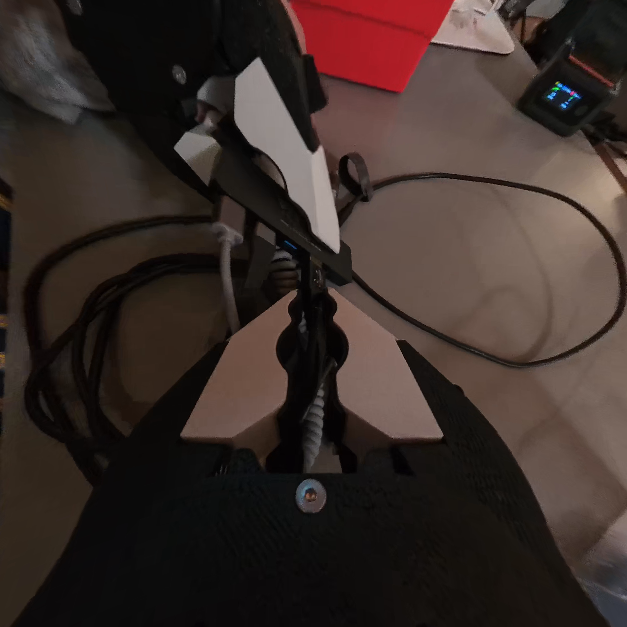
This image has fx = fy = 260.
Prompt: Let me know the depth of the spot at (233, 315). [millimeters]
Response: 126 mm.

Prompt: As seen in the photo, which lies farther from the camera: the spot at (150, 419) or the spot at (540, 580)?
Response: The spot at (150, 419).

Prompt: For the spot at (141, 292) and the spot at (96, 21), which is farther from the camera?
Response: The spot at (141, 292).

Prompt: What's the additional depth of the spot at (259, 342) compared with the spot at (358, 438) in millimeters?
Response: 26 mm.

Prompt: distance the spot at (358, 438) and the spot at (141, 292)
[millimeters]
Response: 162 mm.

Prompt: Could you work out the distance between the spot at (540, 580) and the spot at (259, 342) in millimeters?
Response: 83 mm.

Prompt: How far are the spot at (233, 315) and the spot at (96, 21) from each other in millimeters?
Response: 128 mm.

